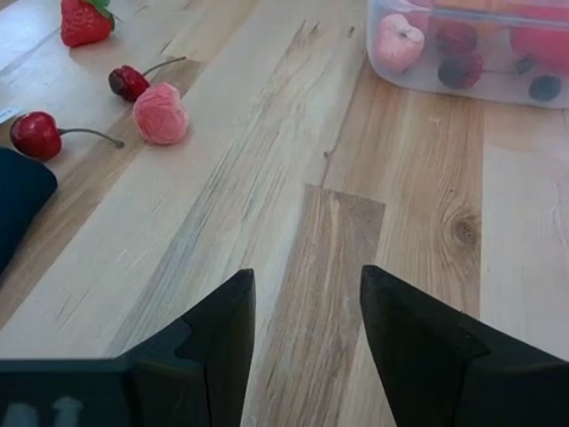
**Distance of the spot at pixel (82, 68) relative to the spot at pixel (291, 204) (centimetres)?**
18.2 cm

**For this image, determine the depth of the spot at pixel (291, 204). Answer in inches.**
7.3 in

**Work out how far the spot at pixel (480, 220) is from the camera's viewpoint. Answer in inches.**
7.2 in

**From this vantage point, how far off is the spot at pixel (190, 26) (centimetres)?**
29.0 cm

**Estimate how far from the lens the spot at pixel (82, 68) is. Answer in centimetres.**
25.3 cm

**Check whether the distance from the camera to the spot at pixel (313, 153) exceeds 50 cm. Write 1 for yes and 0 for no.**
0

